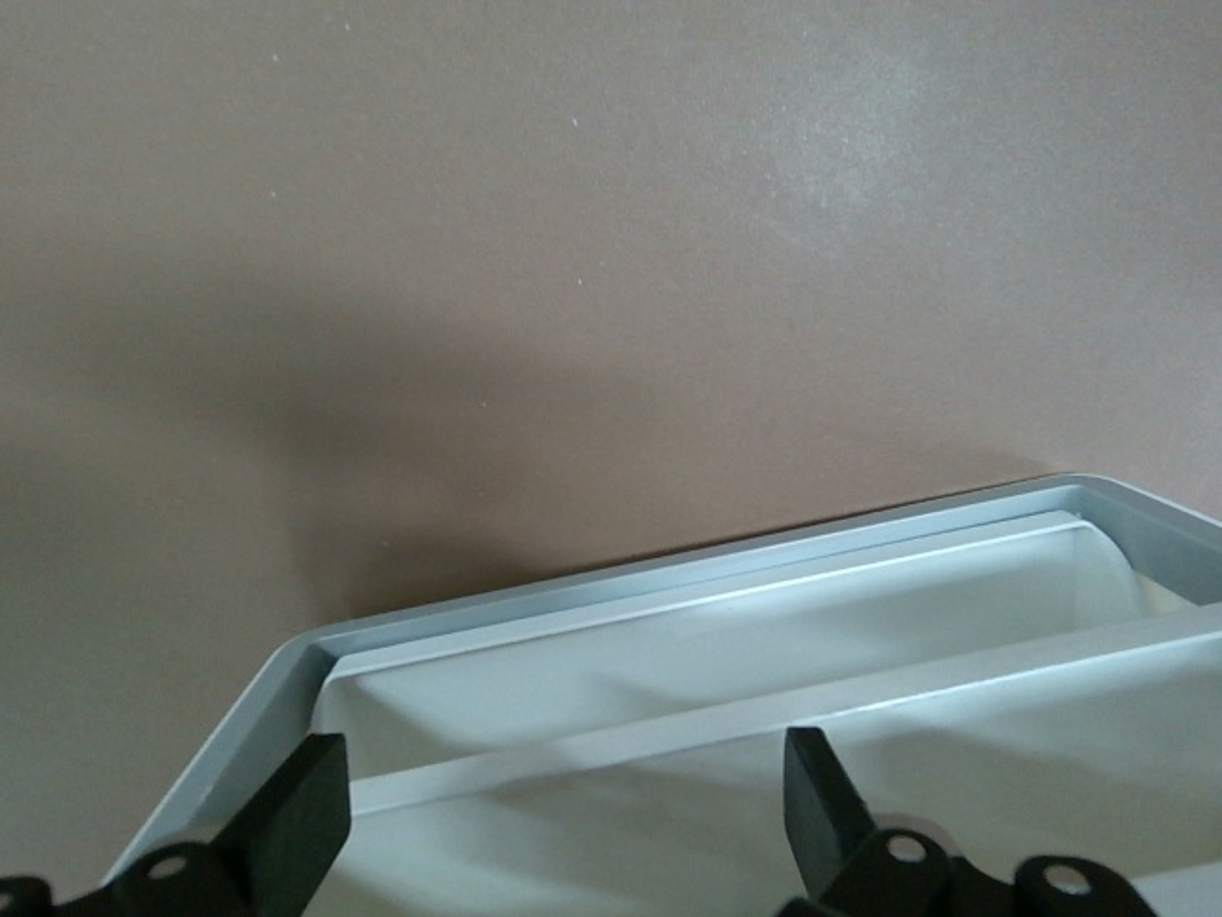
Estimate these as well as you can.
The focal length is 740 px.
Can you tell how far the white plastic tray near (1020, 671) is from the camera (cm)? 16.3
